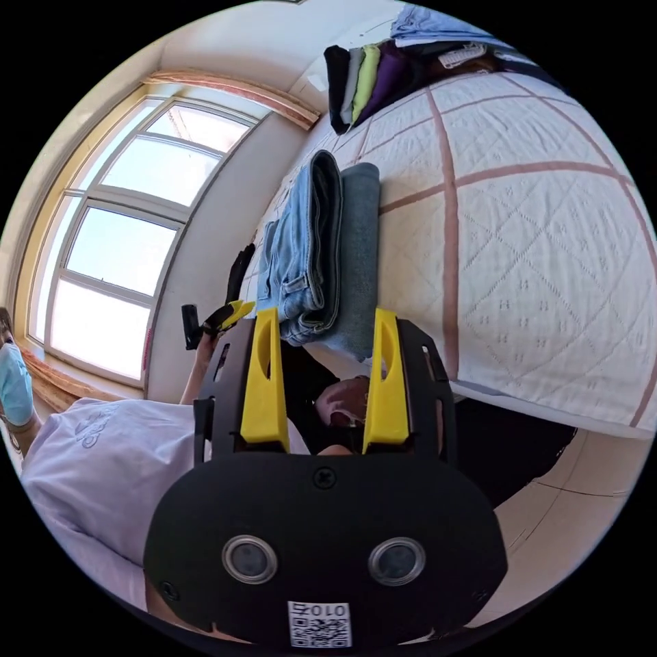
pixel x=465, y=360 distance from lens:
108 mm
deeper of pixel x=419, y=273 and pixel x=462, y=291:
Pixel x=419, y=273
estimated depth of pixel x=352, y=215:
155 mm
nearer item, pixel x=274, y=395 vs pixel x=284, y=174:
Pixel x=274, y=395
straight-line distance pixel x=465, y=360 to pixel x=419, y=273:
69 mm
pixel x=381, y=228 z-depth:
162 mm
dist pixel x=352, y=215 to pixel x=274, y=395:
165 mm
